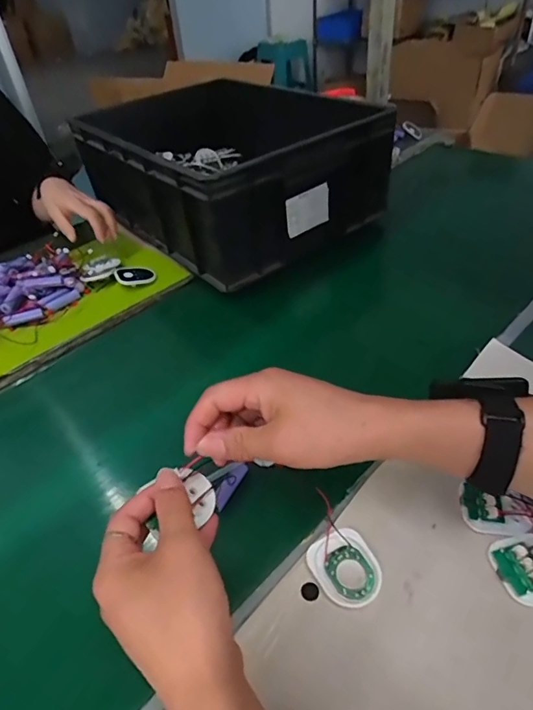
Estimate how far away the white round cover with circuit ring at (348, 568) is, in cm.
36.8
